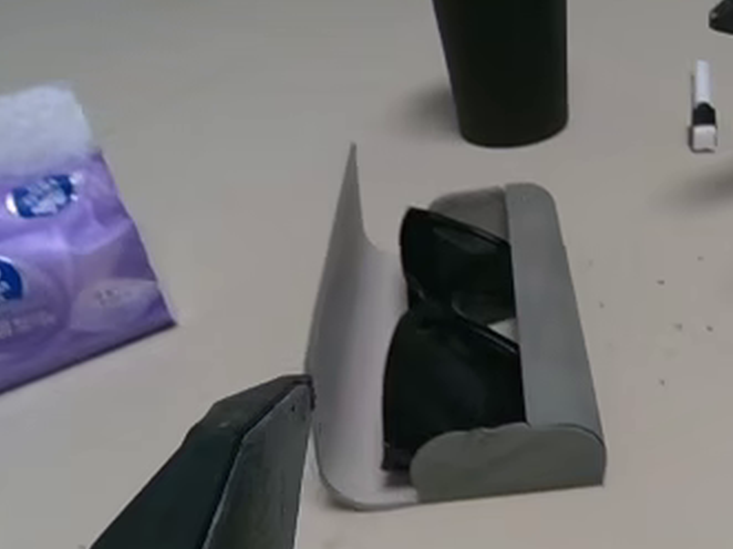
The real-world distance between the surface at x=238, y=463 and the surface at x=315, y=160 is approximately 41 centimetres.
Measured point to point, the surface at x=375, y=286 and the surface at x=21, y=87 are 46 centimetres apart.
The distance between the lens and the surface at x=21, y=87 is 72 centimetres.
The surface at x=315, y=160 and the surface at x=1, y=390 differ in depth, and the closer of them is the surface at x=1, y=390.
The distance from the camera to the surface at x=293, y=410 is 12 centimetres.
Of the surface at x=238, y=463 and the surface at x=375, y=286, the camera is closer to the surface at x=238, y=463.
